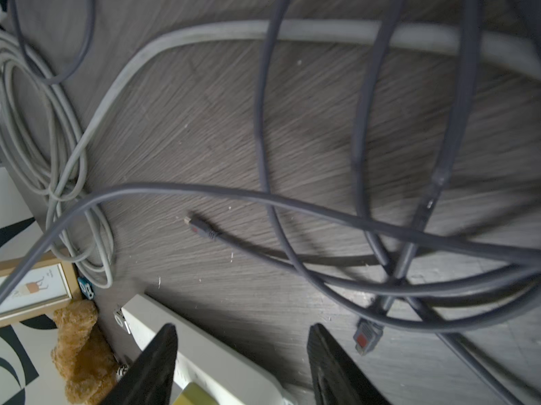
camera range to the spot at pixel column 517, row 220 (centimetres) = 9.5
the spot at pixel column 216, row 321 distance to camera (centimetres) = 22.9
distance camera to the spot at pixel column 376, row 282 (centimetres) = 13.1
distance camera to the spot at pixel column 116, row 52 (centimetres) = 16.5
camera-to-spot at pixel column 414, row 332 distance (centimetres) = 13.1
